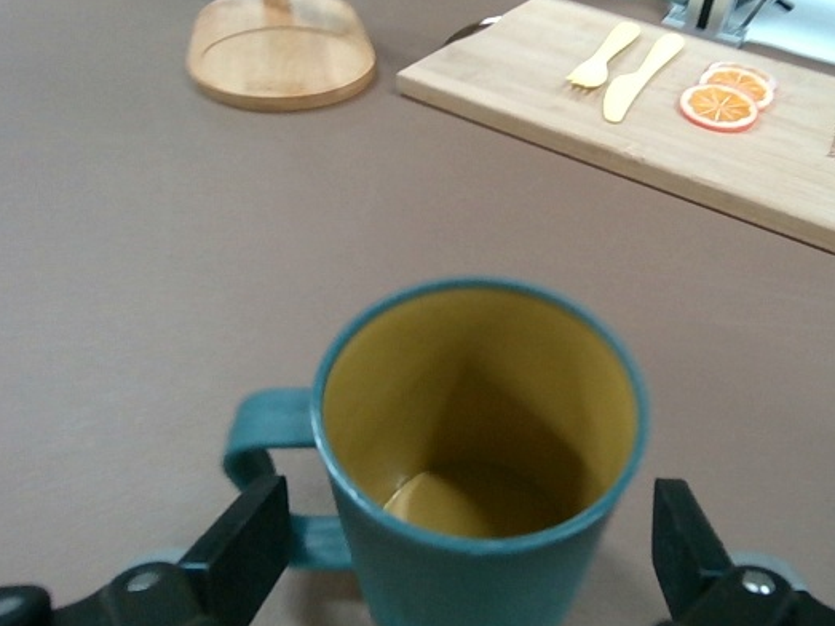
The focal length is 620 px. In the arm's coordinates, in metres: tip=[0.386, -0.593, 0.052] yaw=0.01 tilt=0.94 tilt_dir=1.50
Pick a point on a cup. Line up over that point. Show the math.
Cup: pixel (470, 416)
Going straight down, the gripper lands at: (461, 602)
Offset right in the picture ≈ -0.001 m
Offset up in the picture ≈ 0.047 m
Picture right, in the arm's axes = (cos(yaw), sin(yaw)) = (cos(0.01), sin(0.01)) = (1.000, 0.010)
Picture up, in the arm's axes = (-sin(yaw), cos(yaw)) = (-0.010, 1.000)
Move = offset right × picture right + offset up × picture up = -0.001 × (1.000, 0.010) + 0.047 × (-0.010, 1.000) = (-0.001, 0.047) m
Target = tip + move = (0.386, -0.593) + (-0.001, 0.047) = (0.385, -0.546) m
Length of the move = √((-0.001)² + 0.047²) = 0.047 m
Lined up before the move (within 0.02 m)? 0.047 ≥ 0.02, so no
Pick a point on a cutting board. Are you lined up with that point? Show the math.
Cutting board: pixel (786, 176)
Going straight down, the gripper lands at: (461, 602)
Offset right in the picture ≈ 0.196 m
Offset up in the picture ≈ 0.258 m
Picture right, in the arm's axes = (cos(yaw), sin(yaw)) = (cos(0.01), sin(0.01)) = (1.000, 0.010)
Picture up, in the arm's axes = (-sin(yaw), cos(yaw)) = (-0.010, 1.000)
Move = offset right × picture right + offset up × picture up = 0.196 × (1.000, 0.010) + 0.258 × (-0.010, 1.000) = (0.193, 0.260) m
Target = tip + move = (0.386, -0.593) + (0.193, 0.260) = (0.579, -0.333) m
Length of the move = √(0.193² + 0.260²) = 0.324 m
Lined up (within 0.02 m)? 0.324 ≥ 0.02, so no
